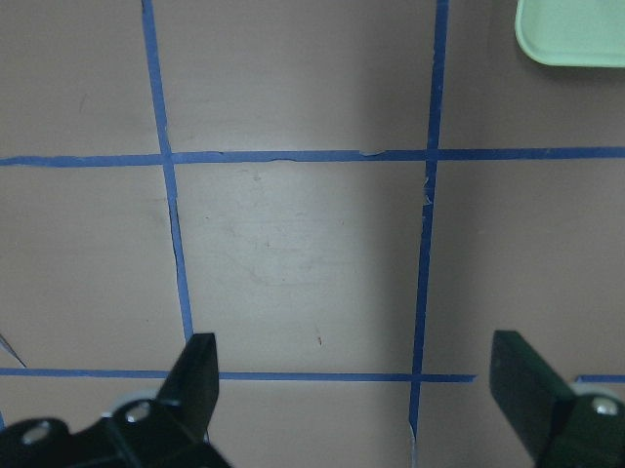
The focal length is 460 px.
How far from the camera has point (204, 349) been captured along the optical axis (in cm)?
13.0

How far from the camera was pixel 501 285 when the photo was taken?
44.5 centimetres

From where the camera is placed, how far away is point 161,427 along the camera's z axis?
9.4 centimetres

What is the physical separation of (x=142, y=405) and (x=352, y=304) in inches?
14.36

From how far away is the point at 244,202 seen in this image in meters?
0.43

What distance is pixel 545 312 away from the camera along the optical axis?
453 millimetres

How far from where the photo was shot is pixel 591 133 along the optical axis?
1.291 ft

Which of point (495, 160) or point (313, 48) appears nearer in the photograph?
point (313, 48)

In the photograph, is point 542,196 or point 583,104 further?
point 542,196

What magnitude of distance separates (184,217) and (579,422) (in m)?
0.39

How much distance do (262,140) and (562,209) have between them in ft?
0.92

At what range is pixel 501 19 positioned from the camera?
0.37 metres

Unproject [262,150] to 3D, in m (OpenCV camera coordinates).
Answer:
(-0.052, -0.074, 0.410)

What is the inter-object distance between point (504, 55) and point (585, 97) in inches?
3.14

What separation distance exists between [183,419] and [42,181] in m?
0.40

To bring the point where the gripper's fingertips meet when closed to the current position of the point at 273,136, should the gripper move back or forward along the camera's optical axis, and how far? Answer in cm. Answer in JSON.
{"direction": "forward", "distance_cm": 24.6}

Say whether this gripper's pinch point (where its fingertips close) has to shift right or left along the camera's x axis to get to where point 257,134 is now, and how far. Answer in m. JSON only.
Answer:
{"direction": "left", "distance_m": 0.067}

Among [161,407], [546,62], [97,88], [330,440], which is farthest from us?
[330,440]

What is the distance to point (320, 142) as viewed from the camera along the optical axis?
40.6cm

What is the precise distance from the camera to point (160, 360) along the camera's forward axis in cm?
49.1

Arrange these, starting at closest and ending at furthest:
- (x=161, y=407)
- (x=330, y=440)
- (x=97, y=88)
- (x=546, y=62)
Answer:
(x=161, y=407), (x=546, y=62), (x=97, y=88), (x=330, y=440)

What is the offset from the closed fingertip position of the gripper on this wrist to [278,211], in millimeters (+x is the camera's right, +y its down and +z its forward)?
(-50, -59, 269)

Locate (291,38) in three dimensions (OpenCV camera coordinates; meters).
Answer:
(-0.024, -0.161, 0.378)

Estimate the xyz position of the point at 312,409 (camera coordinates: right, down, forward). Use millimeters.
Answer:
(-8, 196, 505)

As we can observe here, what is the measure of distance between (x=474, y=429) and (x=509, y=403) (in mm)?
428

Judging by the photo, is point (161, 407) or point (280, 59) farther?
point (280, 59)

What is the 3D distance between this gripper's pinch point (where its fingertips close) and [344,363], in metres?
0.34
